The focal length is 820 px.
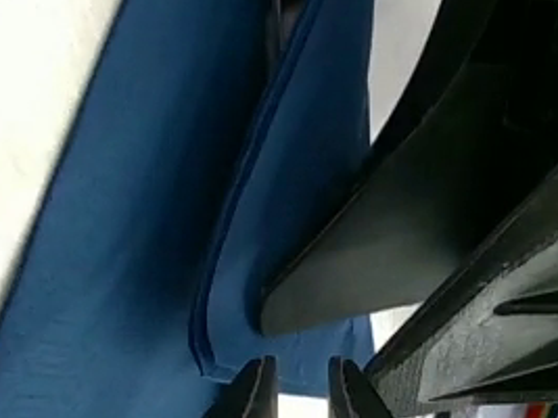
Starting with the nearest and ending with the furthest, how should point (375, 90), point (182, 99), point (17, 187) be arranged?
point (17, 187)
point (182, 99)
point (375, 90)

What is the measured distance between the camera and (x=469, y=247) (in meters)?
0.228

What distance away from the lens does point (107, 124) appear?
0.165 meters

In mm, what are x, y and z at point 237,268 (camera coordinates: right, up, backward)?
(-12, -15, -199)

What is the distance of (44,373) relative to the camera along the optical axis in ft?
0.550

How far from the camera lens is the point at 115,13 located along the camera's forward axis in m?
0.162

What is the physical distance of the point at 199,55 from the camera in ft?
0.616

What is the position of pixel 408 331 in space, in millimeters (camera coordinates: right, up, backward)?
(28, -28, -178)

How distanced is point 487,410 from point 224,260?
0.607m

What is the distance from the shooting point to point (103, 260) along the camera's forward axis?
175mm

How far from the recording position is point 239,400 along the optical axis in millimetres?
116

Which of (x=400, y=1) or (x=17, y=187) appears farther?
(x=400, y=1)

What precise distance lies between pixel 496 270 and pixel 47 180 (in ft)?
0.316

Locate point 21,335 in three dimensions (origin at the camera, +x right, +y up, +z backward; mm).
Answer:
(-51, -25, -158)

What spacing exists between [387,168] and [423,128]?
0.046 ft

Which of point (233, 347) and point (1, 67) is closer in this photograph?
point (1, 67)

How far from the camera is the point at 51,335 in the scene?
16.6 cm

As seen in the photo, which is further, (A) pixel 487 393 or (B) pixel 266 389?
(A) pixel 487 393

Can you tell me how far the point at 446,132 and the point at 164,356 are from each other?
0.094 metres

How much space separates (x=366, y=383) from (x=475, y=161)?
11.0 centimetres

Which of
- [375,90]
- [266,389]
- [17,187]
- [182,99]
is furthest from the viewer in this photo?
[375,90]

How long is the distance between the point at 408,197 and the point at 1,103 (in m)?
0.111

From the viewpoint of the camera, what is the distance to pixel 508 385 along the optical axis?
0.195 meters
